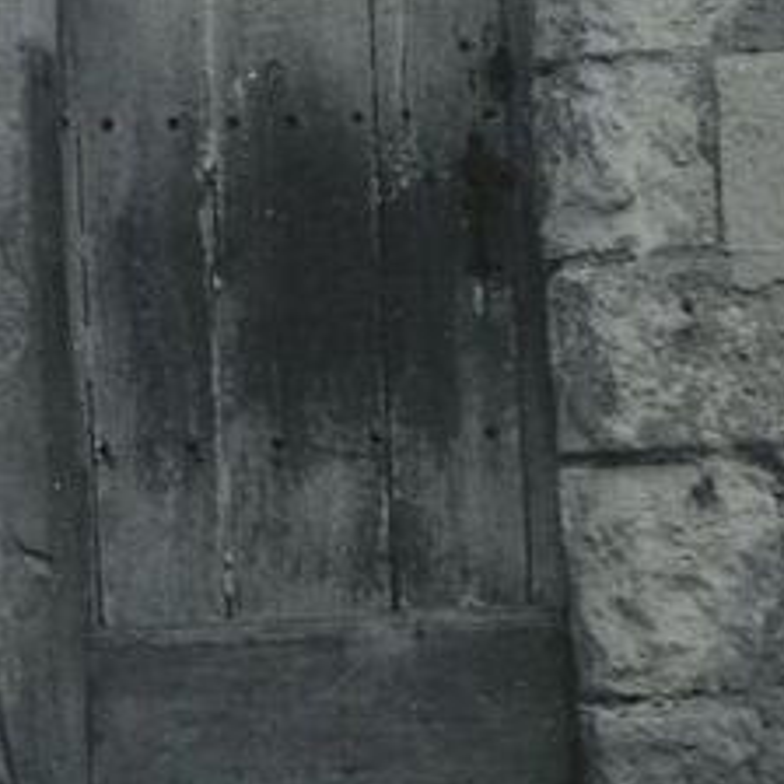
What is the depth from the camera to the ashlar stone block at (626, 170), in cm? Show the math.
Opposite edges: (626, 58), (626, 253)
Real span across the line of sight ≈ 28.7 cm
Span in the image = 253 - 58 = 195 px
Focal length ≈ 3080 px
Distance = focal length × real span / span in the image = 3080 × 28.7 / 195 = 453.3 cm
